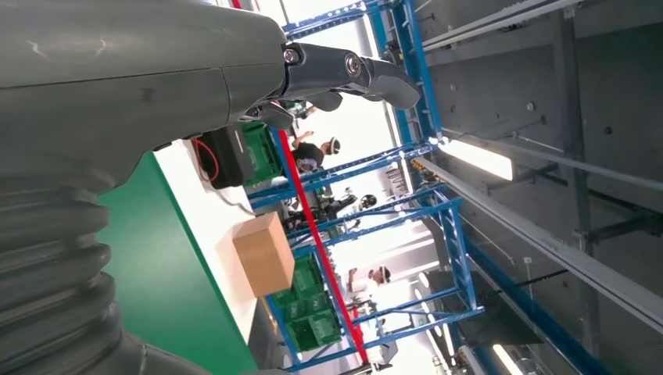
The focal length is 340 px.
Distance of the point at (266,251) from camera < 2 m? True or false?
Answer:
True.
